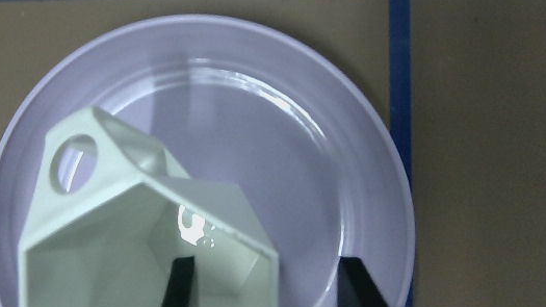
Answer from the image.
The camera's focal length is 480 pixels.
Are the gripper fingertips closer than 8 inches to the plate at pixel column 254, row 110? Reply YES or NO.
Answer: YES
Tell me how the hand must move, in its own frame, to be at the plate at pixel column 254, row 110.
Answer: left 0.1 inches; up 1.9 inches; forward 3.2 inches
